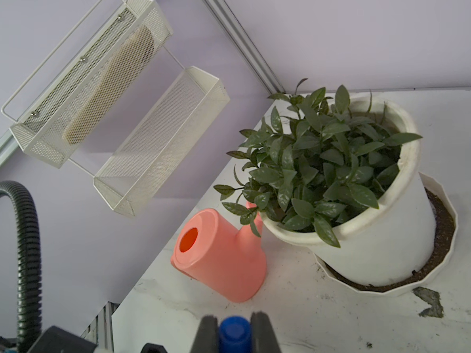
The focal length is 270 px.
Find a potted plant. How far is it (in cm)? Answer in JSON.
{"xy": [333, 187], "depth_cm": 21.2}
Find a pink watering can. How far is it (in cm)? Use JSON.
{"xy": [219, 255], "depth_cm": 36.8}
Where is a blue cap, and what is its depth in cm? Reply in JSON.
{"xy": [235, 334], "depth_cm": 8.0}
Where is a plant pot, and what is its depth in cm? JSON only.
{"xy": [386, 238], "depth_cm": 23.6}
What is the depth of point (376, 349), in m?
0.27
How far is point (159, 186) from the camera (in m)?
0.57
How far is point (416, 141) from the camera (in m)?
0.21
